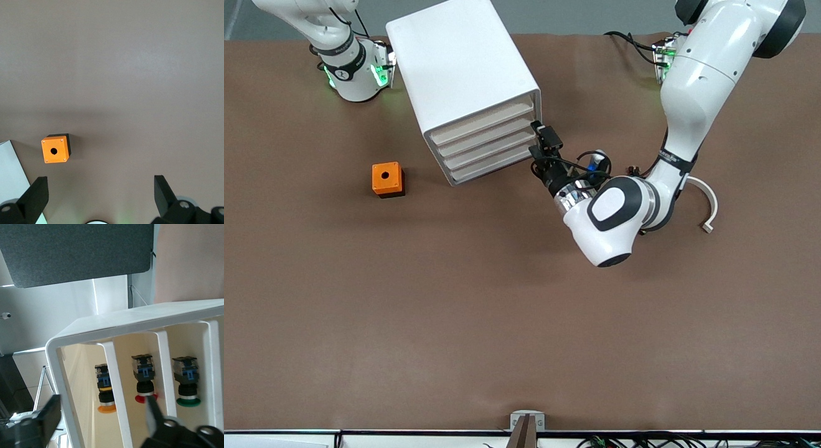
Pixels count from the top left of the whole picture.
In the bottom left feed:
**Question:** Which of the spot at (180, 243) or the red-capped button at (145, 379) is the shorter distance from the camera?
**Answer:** The red-capped button at (145, 379)

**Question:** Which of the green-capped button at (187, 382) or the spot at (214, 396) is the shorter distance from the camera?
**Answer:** The spot at (214, 396)

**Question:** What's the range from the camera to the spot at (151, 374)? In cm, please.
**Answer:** 30.2 centimetres

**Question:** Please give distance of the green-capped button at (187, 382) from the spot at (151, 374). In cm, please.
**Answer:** 5.9 centimetres

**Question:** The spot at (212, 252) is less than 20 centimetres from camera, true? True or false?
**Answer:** False

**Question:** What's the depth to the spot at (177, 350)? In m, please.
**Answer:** 0.319 metres

